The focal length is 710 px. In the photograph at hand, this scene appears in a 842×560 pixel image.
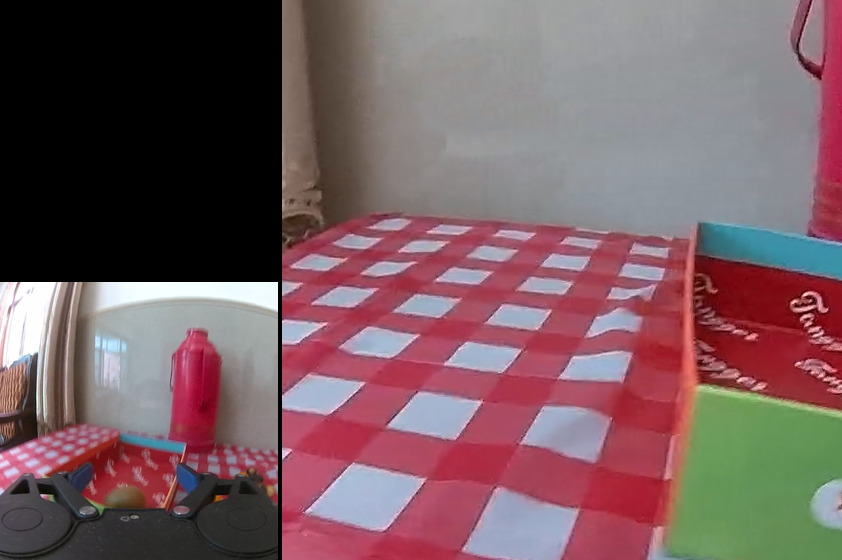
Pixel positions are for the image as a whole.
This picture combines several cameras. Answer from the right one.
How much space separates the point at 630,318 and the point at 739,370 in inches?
3.00

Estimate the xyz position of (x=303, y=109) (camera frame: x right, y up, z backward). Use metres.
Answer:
(-0.230, 0.167, -0.626)

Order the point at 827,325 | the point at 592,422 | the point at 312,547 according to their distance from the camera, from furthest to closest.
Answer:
the point at 827,325 → the point at 592,422 → the point at 312,547

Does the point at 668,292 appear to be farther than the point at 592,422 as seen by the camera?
Yes

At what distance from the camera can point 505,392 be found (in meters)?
0.304

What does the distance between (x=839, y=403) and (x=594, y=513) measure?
0.508 feet

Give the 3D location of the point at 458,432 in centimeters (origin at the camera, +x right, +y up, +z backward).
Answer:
(-4.0, -5.9, -26.9)

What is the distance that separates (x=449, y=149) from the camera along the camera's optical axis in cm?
66.6

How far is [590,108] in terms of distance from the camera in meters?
0.633

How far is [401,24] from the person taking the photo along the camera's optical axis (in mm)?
643

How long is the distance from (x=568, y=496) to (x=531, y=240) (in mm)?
349

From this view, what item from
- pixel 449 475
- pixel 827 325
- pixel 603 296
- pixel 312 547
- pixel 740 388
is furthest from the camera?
pixel 603 296

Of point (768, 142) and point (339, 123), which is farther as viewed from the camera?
point (339, 123)

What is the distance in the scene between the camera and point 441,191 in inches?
26.76

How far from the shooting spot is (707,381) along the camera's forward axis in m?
0.328

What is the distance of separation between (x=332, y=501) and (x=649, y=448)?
0.119m

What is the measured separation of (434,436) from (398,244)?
0.990 feet

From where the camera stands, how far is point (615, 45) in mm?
614

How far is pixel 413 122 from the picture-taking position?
2.188ft

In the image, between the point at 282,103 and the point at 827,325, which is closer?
the point at 827,325

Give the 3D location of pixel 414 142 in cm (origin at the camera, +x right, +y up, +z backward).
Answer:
(-13.6, 13.4, -67.2)

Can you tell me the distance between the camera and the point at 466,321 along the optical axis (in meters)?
0.388

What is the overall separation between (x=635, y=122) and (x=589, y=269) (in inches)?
7.62
